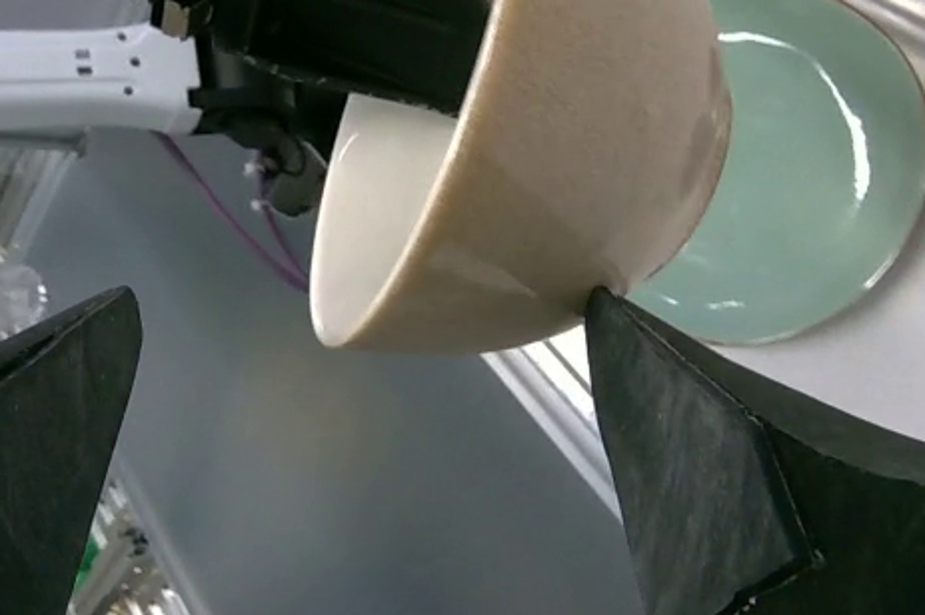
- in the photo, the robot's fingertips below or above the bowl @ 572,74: below
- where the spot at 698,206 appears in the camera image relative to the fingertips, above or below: above
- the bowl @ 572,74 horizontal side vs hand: right
